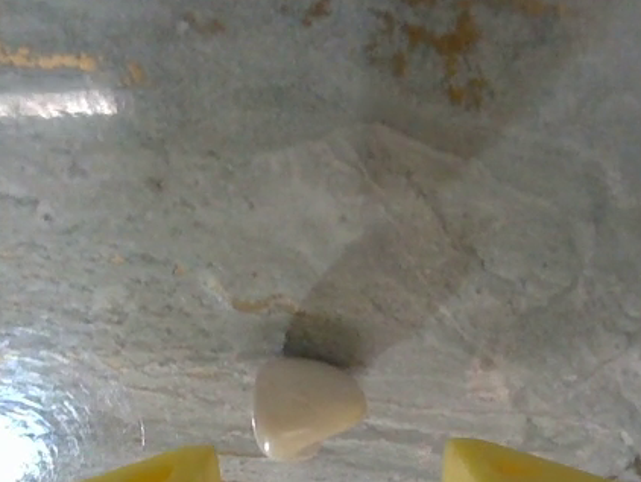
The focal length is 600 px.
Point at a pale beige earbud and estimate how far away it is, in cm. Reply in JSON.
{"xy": [309, 400], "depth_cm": 9.8}
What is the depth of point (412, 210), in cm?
8.0
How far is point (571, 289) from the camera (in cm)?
8.9
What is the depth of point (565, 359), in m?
0.100
